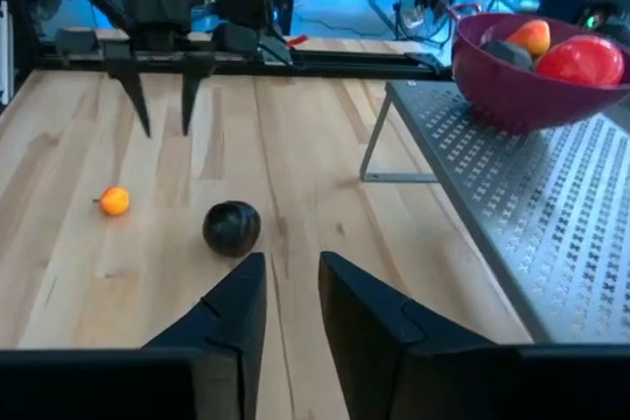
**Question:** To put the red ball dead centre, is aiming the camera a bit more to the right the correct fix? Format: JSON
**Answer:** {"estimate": "yes"}

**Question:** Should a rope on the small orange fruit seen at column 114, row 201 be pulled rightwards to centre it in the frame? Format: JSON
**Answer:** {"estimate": "yes"}

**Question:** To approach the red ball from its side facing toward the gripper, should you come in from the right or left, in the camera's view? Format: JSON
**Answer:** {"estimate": "left"}

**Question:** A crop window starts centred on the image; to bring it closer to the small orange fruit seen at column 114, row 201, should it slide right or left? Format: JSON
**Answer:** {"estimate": "left"}

